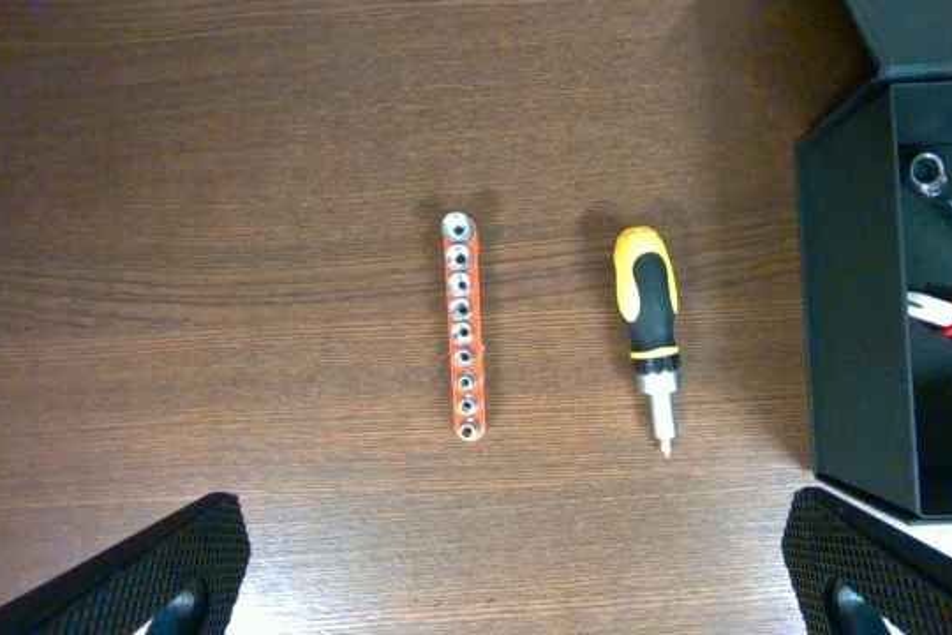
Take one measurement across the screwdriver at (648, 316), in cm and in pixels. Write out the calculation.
True size ≈ 11.6 cm
Endpoints: (641, 226), (659, 446)
Apparent size = √((659 - 641)² + (446 - 226)²) = 221 px
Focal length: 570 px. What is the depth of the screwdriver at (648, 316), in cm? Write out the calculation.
Distance from the camera = focal length · true size / apparent size = 570 · 11.6 / 221 = 29.9 cm
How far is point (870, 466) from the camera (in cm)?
25.5
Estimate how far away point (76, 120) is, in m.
0.34
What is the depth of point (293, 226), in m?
0.33
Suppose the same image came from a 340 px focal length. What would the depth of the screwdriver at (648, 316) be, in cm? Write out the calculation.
Distance from the camera = focal length · true size / apparent size = 340 · 11.6 / 221 = 17.8 cm
